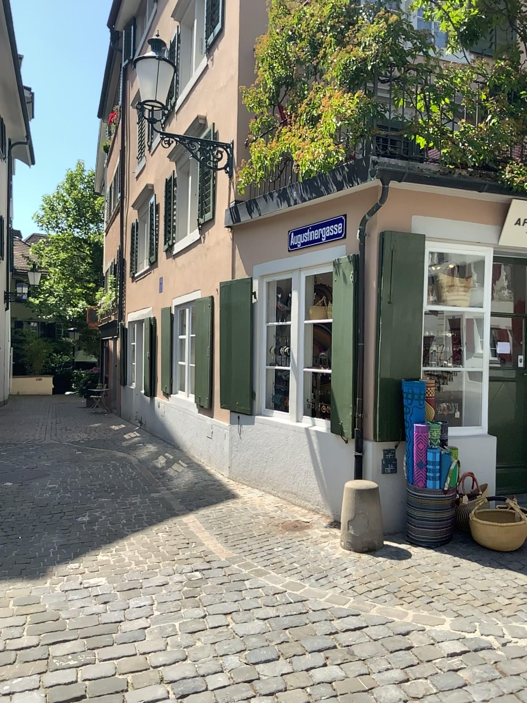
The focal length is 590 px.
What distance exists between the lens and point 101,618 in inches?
132

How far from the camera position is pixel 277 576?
3883mm

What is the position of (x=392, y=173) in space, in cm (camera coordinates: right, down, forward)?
(105, -144, 480)

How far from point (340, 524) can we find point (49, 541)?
2.30 meters

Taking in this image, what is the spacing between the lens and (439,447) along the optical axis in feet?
14.8

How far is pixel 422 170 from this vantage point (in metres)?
4.76

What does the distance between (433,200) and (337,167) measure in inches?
33.5

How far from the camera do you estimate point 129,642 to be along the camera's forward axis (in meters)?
3.11

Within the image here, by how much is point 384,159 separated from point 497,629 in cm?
347

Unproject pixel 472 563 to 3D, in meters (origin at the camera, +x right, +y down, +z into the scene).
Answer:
(1.46, 1.50, 4.13)

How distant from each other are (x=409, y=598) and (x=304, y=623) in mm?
724

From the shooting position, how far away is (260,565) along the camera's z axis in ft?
13.3

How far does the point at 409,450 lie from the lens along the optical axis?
4754mm

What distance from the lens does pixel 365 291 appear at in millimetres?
4809

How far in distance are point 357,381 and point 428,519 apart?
1.19 metres

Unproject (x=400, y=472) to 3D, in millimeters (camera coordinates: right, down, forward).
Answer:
(1127, 1017, 4859)

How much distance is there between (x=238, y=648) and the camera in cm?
303
